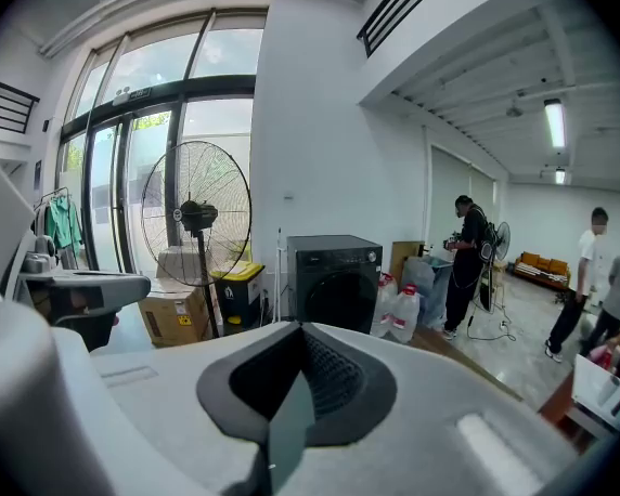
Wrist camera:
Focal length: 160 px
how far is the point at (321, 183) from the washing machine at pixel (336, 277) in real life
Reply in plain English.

Straight-line distance, the washing machine at pixel (336, 277) to the point at (321, 183): 3.3 feet.

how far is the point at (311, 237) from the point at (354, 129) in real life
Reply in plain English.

Straight-line distance, the point at (354, 129) to the point at (311, 237): 4.3 feet.

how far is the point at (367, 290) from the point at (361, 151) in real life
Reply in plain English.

Straight-line distance, the point at (361, 151) to the point at (367, 290): 4.8 feet.

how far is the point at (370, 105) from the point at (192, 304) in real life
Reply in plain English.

Straight-line distance, the point at (192, 304) to the point at (370, 105): 8.7 feet.

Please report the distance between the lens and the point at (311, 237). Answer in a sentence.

From the lens, the point at (311, 237) is about 4.4 feet away.

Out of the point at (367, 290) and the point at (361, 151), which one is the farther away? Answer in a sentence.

Of the point at (367, 290) and the point at (361, 151), the one sitting further away is the point at (361, 151).

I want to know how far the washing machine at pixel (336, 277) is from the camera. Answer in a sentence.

Looking through the camera, the washing machine at pixel (336, 277) is about 3.2 feet away.

